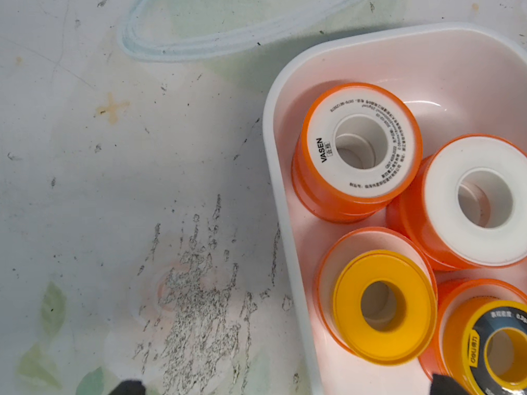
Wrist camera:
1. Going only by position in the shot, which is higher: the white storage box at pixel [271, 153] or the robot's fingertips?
the white storage box at pixel [271, 153]
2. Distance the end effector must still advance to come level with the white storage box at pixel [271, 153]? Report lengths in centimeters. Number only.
10.9
